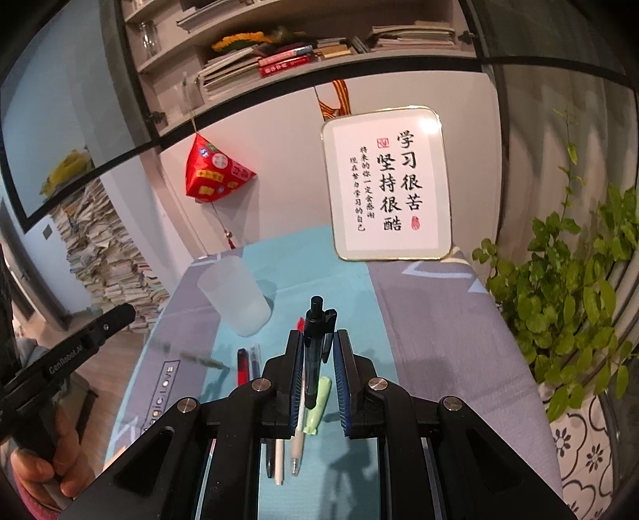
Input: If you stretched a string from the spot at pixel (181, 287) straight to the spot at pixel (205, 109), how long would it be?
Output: The segment joining the spot at pixel (181, 287) and the spot at pixel (205, 109) has a length of 50.2 cm.
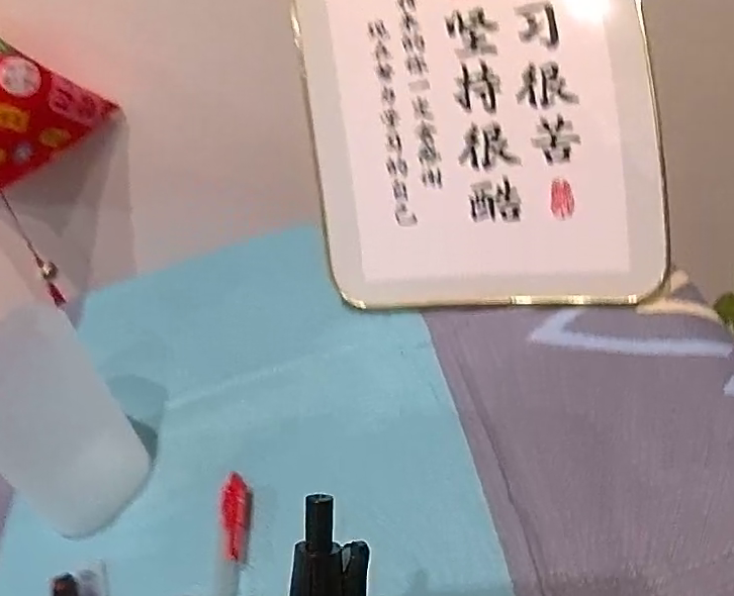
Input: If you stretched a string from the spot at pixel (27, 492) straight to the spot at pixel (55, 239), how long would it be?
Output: The segment joining the spot at pixel (27, 492) and the spot at pixel (55, 239) has a length of 51.4 cm.
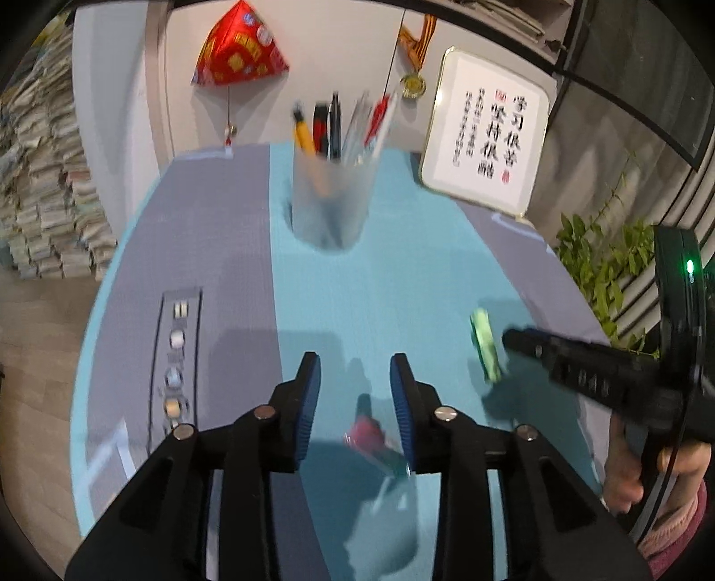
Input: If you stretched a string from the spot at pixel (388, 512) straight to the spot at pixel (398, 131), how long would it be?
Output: The segment joining the spot at pixel (388, 512) and the spot at pixel (398, 131) has a length of 73.6 cm.
